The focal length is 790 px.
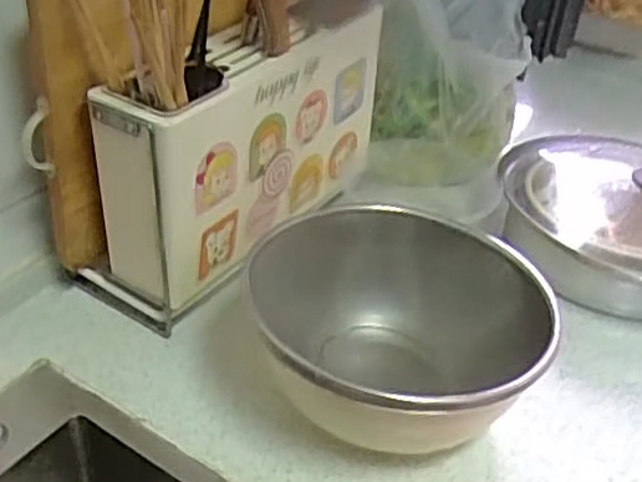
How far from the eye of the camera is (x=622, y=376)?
77.8cm

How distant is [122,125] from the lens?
2.100 feet

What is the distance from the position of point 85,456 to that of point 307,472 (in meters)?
0.211

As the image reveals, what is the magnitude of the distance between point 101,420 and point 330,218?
0.278 metres

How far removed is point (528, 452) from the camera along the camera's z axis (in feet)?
2.253

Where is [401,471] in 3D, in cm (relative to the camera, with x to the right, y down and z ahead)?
(6.6, 19.0, 65.6)

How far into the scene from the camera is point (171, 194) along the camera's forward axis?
69.7cm

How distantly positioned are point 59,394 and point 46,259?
0.159 meters

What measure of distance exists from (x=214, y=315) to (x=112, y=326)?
4.22 inches

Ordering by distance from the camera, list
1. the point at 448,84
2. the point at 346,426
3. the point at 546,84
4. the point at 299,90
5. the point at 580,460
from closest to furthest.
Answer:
1. the point at 346,426
2. the point at 580,460
3. the point at 299,90
4. the point at 448,84
5. the point at 546,84

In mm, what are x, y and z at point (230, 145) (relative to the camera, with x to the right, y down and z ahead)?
(-82, -86, 708)

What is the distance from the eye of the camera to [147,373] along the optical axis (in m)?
0.728

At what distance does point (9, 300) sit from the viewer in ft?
2.495

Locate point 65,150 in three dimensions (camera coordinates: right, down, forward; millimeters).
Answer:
(-225, -80, 677)

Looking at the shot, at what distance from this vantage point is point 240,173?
742mm

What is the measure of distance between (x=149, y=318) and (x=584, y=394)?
416 millimetres

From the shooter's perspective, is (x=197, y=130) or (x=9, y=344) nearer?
(x=197, y=130)

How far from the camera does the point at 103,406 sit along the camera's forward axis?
688 millimetres

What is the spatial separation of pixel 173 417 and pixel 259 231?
22.0 centimetres

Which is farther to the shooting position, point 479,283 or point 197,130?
point 479,283

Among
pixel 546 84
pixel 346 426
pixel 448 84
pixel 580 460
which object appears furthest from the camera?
pixel 546 84

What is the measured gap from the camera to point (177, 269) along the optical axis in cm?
74.9

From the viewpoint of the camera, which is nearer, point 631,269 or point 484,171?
point 631,269
